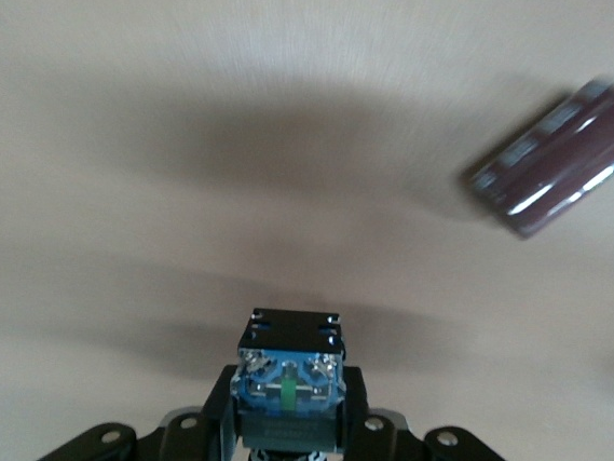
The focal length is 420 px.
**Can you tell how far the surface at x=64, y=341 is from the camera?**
approx. 183 millimetres

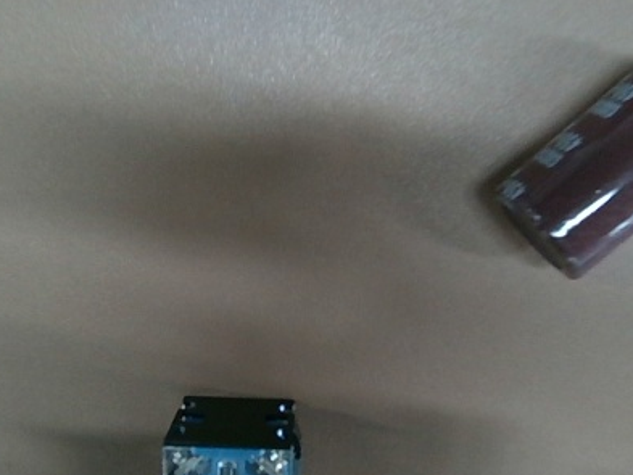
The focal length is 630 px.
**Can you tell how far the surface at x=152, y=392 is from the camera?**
approx. 175 millimetres

